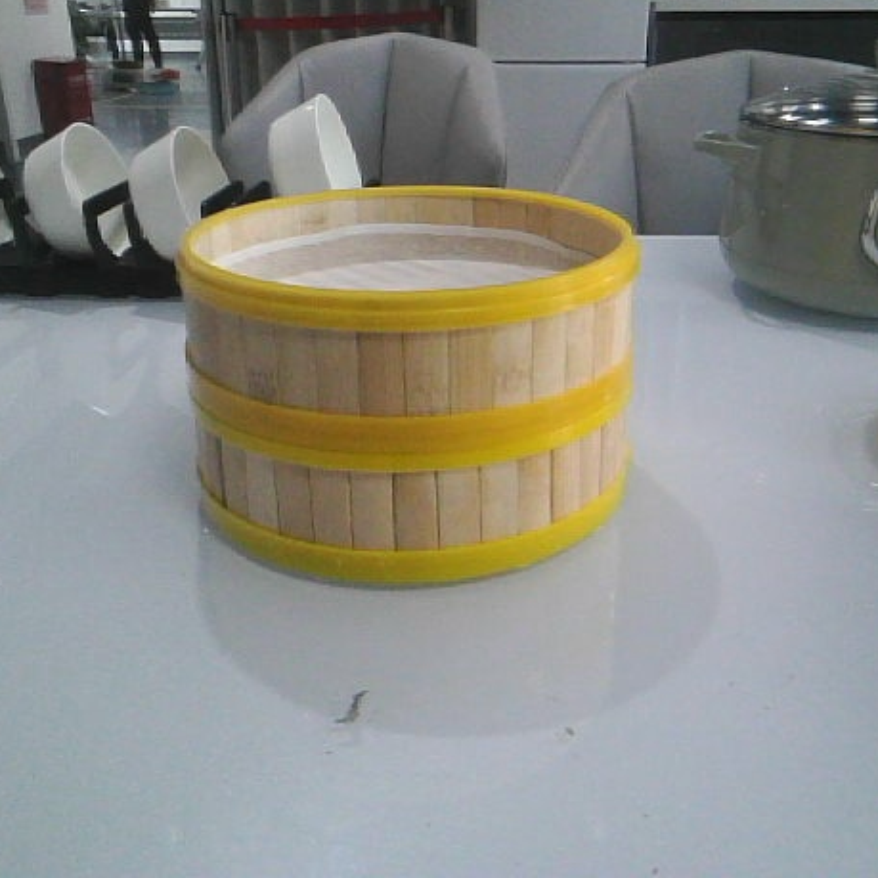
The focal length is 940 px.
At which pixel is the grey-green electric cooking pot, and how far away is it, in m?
(840, 228), 0.659 m
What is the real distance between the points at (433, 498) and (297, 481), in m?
0.058
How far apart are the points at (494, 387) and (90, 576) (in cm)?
19.8
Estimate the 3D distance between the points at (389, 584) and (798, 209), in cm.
44.4
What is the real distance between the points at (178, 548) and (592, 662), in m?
0.200
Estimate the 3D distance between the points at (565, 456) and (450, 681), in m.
0.110
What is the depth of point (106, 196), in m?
0.850
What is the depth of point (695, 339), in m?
0.686
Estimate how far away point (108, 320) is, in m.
0.742
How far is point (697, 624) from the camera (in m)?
0.383
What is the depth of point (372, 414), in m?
0.374
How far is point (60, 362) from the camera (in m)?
0.658
